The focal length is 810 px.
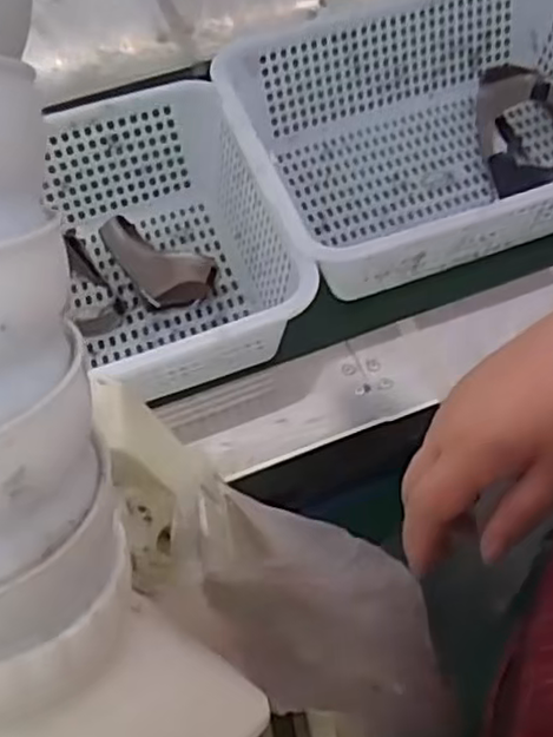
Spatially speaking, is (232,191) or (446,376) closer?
(446,376)

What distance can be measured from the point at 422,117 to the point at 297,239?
307 mm

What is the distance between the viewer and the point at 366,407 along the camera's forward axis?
0.643 m

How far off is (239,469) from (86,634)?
0.401m

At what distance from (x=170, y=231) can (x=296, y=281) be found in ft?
0.705

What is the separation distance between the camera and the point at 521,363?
0.355 metres

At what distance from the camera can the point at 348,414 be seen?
641 millimetres

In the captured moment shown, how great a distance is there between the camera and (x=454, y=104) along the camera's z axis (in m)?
0.866

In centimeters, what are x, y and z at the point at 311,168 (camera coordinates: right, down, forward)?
(3.7, -20.6, 82.4)

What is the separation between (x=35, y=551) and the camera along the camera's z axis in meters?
0.198

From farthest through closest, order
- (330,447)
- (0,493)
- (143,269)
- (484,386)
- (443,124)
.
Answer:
(443,124), (143,269), (330,447), (484,386), (0,493)

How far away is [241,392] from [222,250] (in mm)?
181

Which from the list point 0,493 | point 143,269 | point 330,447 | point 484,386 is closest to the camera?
point 0,493

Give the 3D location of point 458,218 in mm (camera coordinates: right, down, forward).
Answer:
(144, -119, 629)

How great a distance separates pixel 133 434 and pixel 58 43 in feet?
2.708

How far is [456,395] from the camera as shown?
37.3 cm

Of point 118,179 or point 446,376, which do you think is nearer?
point 446,376

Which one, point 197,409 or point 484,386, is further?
point 197,409

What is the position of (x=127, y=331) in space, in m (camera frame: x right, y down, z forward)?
(-0.132, -0.033, 0.732)

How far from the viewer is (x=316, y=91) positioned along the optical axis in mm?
827

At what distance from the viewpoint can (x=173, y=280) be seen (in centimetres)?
70.4

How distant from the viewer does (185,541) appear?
286 millimetres

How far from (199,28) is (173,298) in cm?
36.3
